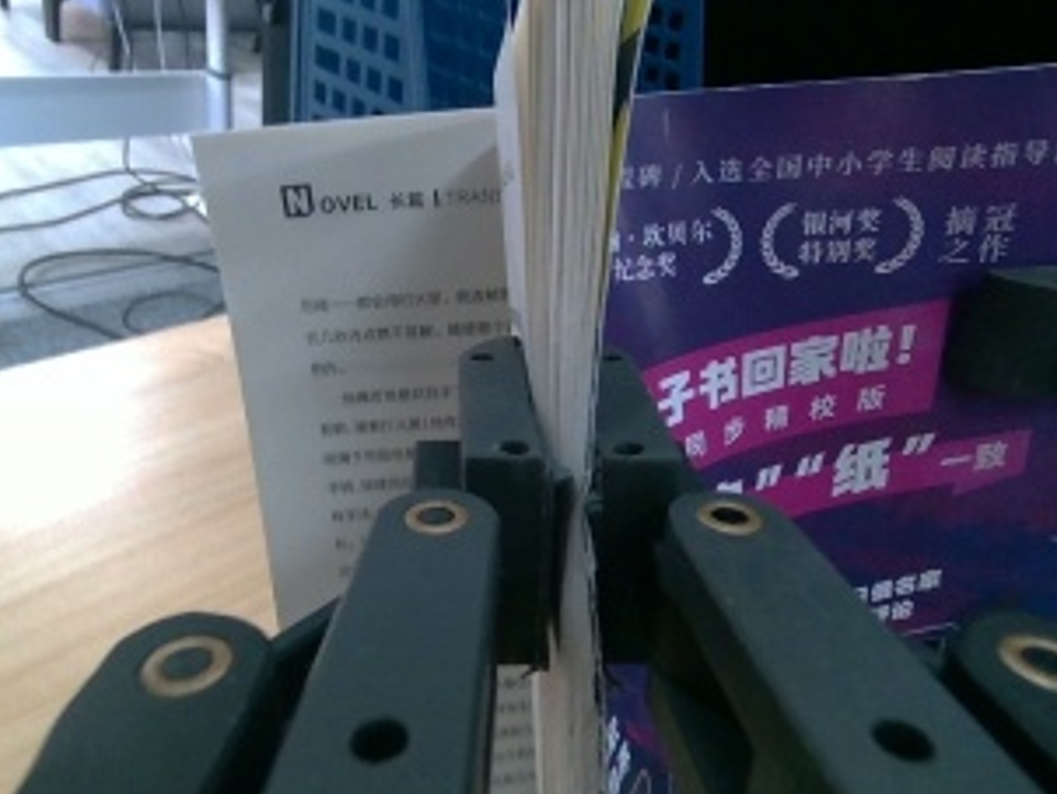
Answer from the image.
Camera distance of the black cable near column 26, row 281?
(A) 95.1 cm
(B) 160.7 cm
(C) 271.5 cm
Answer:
(B) 160.7 cm
